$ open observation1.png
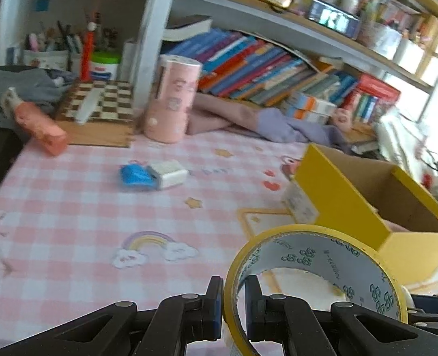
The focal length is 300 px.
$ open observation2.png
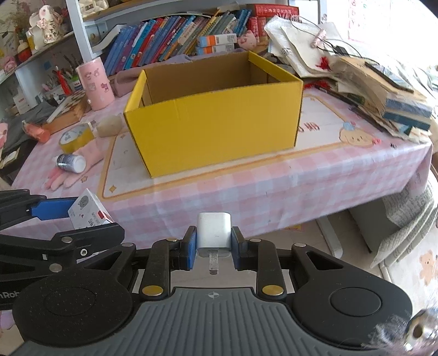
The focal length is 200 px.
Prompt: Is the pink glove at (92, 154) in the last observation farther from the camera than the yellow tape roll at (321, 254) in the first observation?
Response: Yes

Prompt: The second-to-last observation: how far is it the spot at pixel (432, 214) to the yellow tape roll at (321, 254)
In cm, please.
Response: 43.7 cm

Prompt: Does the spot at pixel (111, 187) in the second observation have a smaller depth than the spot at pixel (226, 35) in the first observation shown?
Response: Yes

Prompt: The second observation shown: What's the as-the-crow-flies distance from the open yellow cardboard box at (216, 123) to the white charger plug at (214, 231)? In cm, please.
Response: 16.4 cm

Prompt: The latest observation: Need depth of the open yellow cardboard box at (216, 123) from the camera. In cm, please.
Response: 25.2 cm

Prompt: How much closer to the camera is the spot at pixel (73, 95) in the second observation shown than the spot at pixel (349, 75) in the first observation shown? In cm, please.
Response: 26.8 cm

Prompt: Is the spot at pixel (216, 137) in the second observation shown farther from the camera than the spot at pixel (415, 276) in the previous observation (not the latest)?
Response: No

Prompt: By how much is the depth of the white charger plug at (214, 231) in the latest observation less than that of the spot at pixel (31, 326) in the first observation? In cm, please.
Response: 8.4 cm

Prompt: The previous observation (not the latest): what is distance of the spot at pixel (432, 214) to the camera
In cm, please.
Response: 43.5 cm

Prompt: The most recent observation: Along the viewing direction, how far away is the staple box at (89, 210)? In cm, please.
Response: 13.2 cm

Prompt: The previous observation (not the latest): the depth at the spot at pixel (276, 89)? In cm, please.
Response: 83.8 cm

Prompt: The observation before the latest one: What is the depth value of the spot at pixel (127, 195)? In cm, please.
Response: 40.9 cm

